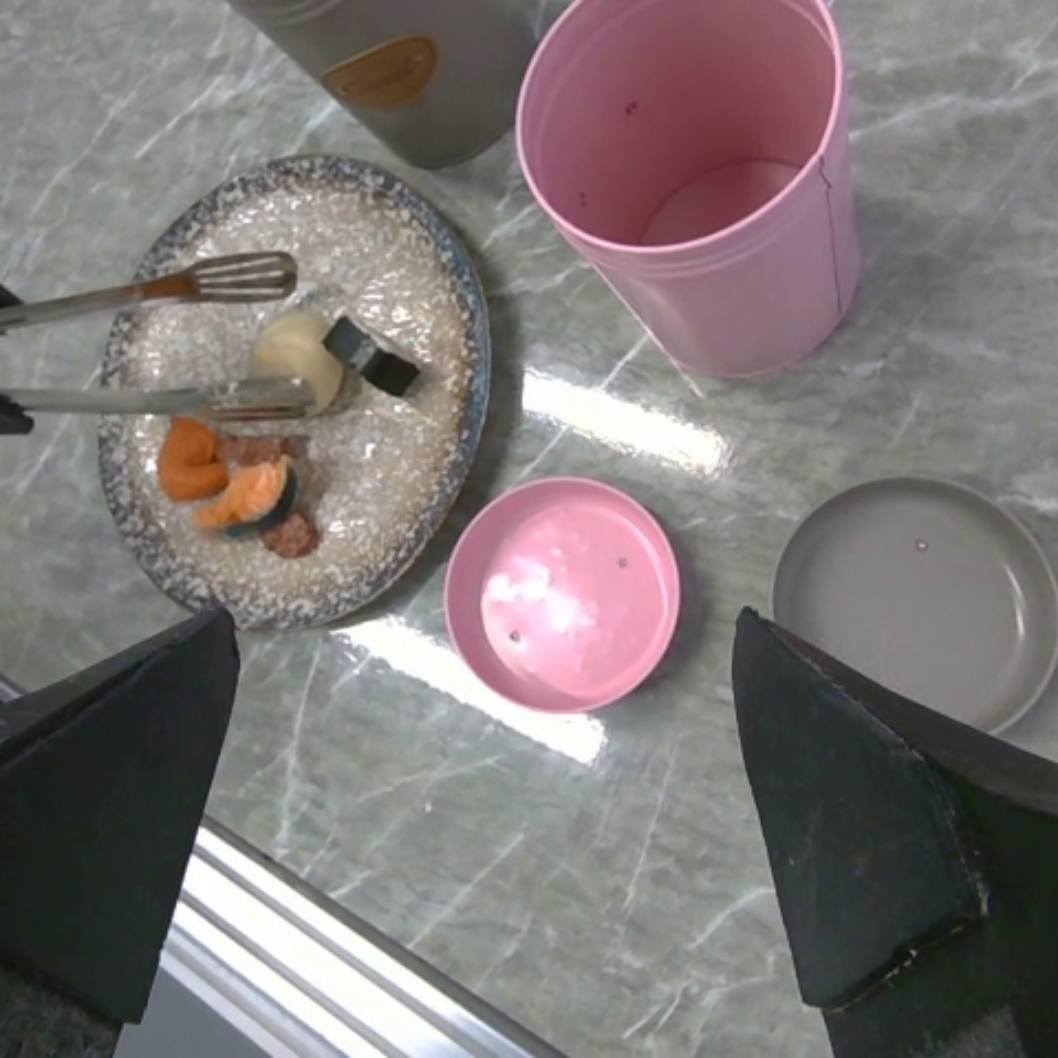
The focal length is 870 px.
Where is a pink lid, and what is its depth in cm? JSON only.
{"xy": [565, 578], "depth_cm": 42.9}
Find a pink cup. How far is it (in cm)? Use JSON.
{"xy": [682, 122], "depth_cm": 37.3}
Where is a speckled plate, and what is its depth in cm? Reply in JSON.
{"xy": [384, 463], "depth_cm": 47.5}
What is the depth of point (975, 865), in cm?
7.0
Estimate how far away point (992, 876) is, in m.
0.07
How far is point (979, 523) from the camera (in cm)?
36.0
